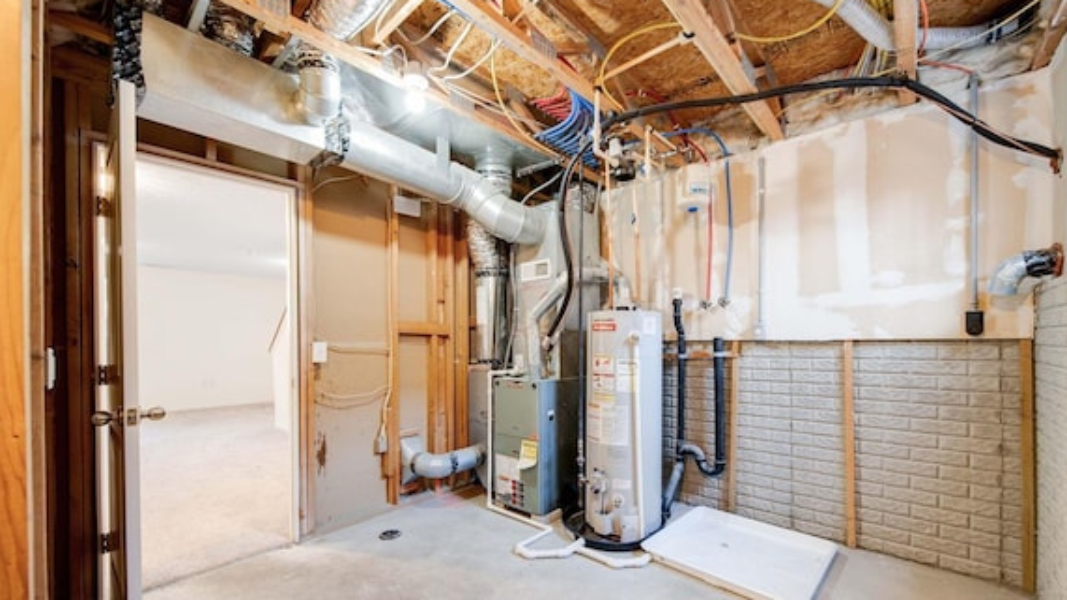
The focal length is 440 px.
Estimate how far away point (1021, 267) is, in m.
1.898
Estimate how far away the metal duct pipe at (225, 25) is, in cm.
192.9
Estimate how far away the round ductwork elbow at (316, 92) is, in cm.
194.0
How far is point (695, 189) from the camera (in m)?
2.873
